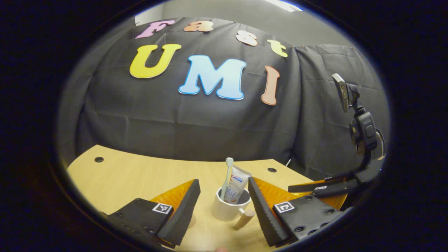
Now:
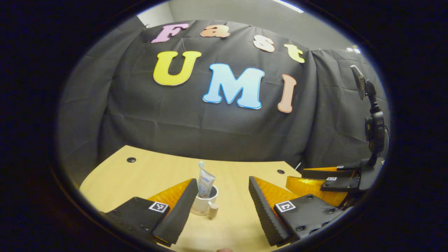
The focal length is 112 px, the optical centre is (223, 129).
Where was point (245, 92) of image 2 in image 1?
[225, 82]
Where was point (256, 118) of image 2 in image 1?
[238, 109]
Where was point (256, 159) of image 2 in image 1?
[241, 157]
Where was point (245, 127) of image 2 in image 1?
[226, 121]
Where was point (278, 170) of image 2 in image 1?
[268, 169]
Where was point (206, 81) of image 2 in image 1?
[183, 72]
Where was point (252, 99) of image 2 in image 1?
[234, 90]
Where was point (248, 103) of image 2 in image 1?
[229, 94]
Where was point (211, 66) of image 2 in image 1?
[190, 58]
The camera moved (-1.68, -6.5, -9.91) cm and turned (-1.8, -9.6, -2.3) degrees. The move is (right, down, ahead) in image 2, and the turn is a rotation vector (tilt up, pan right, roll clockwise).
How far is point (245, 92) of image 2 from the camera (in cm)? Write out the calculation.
Same point in image 1: (225, 82)
Lens distortion: too large to triangulate
Depth by eye ≈ 78.3 cm
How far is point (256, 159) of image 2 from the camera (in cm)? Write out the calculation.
Same point in image 1: (241, 157)
Lens distortion: too large to triangulate
Depth by eye ≈ 91.0 cm
